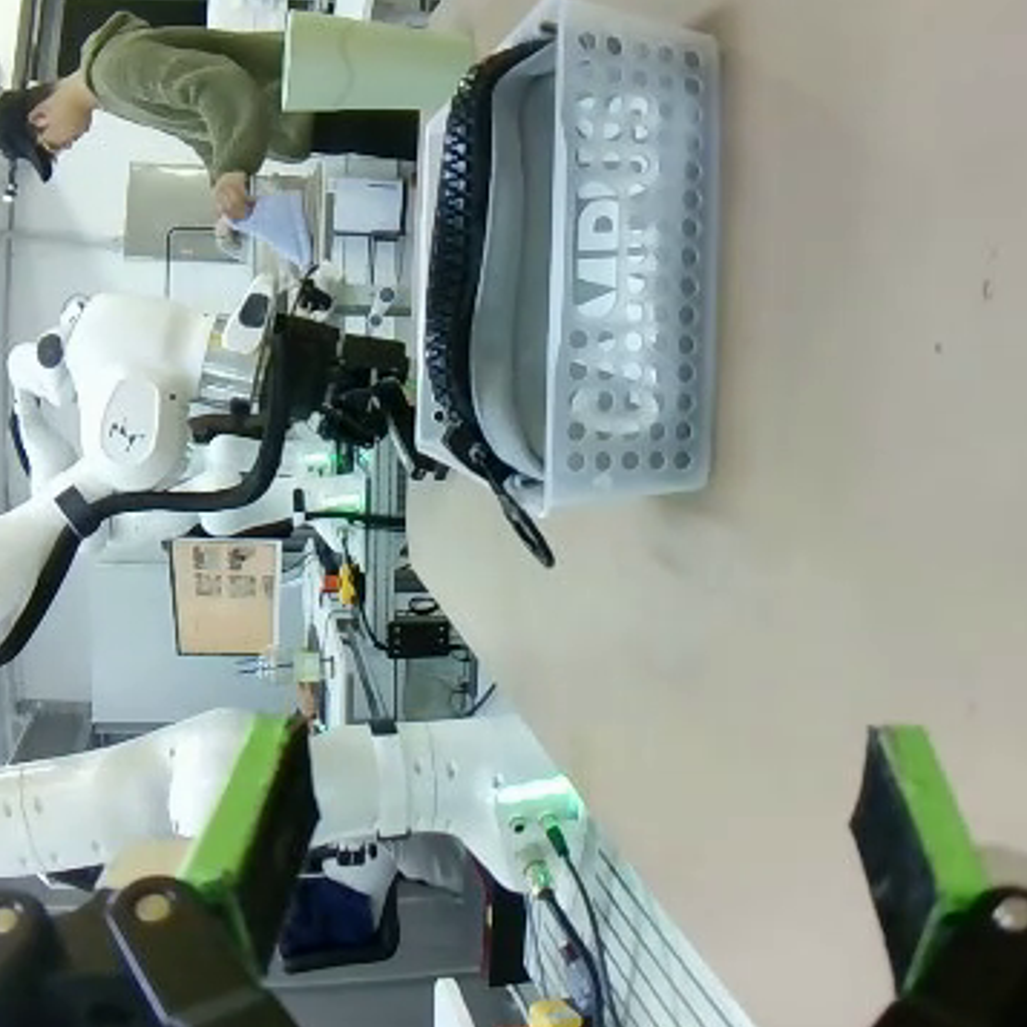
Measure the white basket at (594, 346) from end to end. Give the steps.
Real size ≈ 20.1 cm
Opposite edges: (590, 500), (603, 8)
Apparent size = √((603 - 590)² + (500 - 8)²) = 492 px
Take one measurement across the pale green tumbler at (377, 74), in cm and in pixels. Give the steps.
Real size ≈ 7.3 cm
Opposite edges: (375, 108), (381, 24)
Apparent size = √((381 - 375)² + (108 - 24)²) = 84 px
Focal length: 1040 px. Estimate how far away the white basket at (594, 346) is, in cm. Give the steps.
Depth = focal length × real size / apparent size = 1040 × 20.1 / 492 = 42.5 cm
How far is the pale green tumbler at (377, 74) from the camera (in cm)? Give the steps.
Depth = focal length × real size / apparent size = 1040 × 7.3 / 84 = 90.4 cm
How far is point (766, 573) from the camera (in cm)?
38.6
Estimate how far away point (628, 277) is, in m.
0.427
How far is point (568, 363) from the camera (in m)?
0.413
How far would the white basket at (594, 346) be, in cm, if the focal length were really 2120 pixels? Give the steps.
Depth = focal length × real size / apparent size = 2120 × 20.1 / 492 = 86.6 cm
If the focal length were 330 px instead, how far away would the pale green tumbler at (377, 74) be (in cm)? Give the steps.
Depth = focal length × real size / apparent size = 330 × 7.3 / 84 = 28.7 cm
